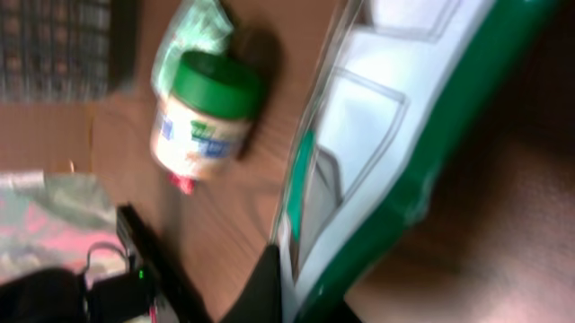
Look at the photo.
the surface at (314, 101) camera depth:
195 mm
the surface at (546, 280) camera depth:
112 mm
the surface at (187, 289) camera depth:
364 mm
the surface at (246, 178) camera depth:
257 mm
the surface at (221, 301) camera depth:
303 mm
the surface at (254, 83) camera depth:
213 mm
